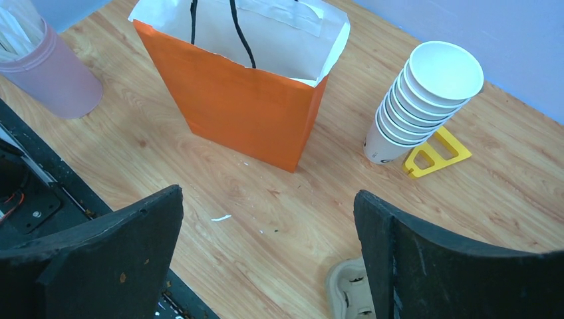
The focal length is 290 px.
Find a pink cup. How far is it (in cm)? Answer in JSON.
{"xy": [50, 73], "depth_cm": 45.0}
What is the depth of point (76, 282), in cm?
7.2
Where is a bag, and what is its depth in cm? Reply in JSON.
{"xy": [249, 106], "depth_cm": 35.2}
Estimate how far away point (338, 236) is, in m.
0.482
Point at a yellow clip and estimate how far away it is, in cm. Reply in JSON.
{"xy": [439, 163], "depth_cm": 52.7}
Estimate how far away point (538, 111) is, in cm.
59.9
